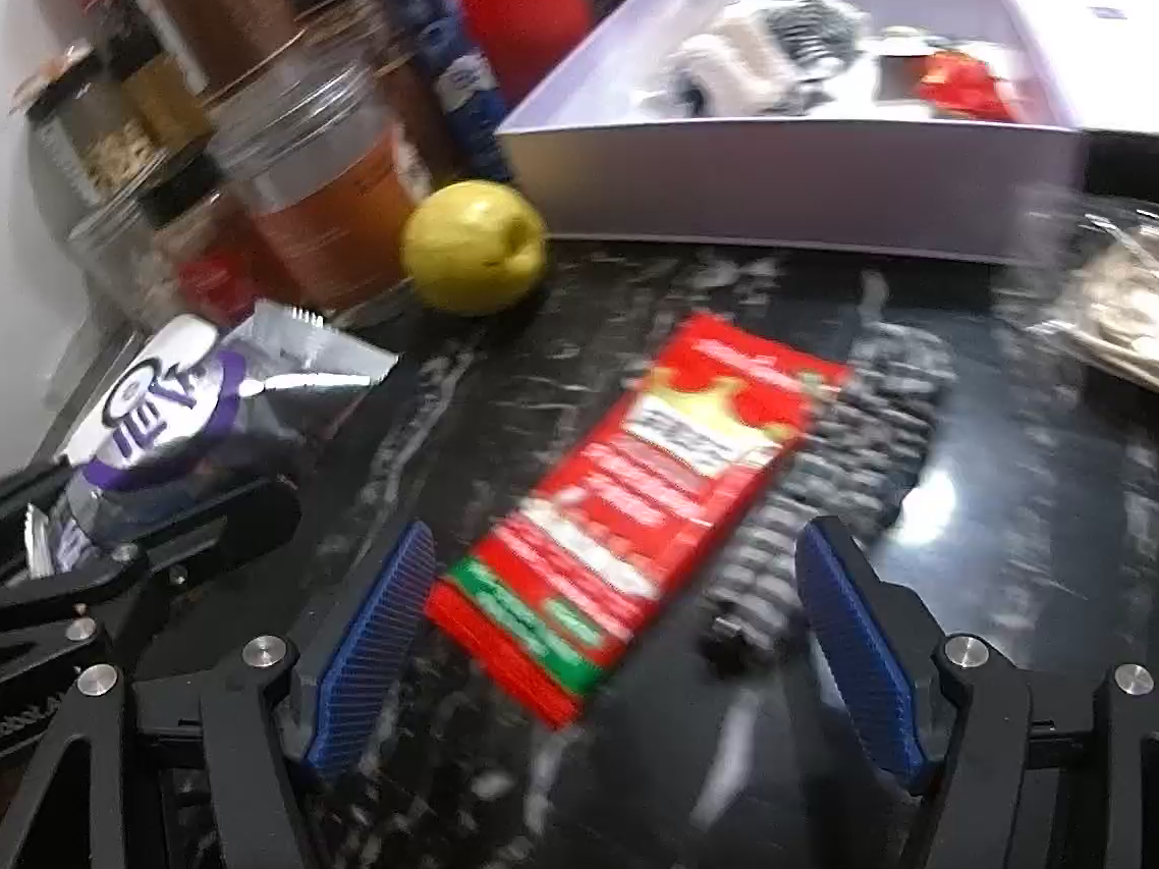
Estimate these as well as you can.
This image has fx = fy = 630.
Tell me the width of the yellow apple at <477, 248> in the real world. In cm, please. Roughly is fine. -> 6
What's the z-distance of the open lavender box at <790, 169> from the camera, in cm? Roughly is fine. -> 21
How far is the yellow apple at <477, 248> away from the black-and-white checked cloth at <841, 475>, in cm? Roughly is fine. -> 15
From this vantage point, how far off is the red snack packet at <638, 495>, in cm? Roughly is fine. -> 17
